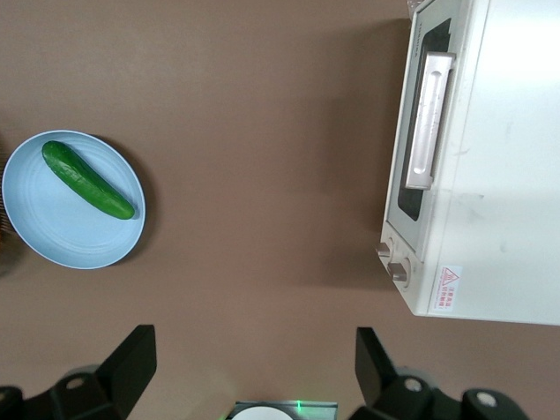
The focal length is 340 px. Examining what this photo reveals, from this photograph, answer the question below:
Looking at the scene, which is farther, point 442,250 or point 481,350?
point 481,350

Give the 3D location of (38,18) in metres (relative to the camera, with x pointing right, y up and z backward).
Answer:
(-0.350, 0.278, -0.493)

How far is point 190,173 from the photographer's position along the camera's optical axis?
545 millimetres

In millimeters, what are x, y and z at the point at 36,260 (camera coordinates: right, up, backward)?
(-424, -88, -590)

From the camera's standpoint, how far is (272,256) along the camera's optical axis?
22.80 inches

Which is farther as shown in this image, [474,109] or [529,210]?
[529,210]

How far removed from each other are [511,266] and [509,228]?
44 mm

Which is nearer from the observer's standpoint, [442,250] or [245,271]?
[442,250]

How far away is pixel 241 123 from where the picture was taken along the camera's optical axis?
20.66 inches

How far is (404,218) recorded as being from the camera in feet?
1.43

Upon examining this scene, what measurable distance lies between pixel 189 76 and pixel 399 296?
1.644ft

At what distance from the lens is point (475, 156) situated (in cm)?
32.5

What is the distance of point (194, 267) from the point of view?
587 mm

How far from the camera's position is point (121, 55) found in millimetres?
503

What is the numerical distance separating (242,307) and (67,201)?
34.1 cm

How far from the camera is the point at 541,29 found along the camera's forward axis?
29.5 cm

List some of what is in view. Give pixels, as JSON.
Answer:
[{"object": "door", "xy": [412, 188]}]

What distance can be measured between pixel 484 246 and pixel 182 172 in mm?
429
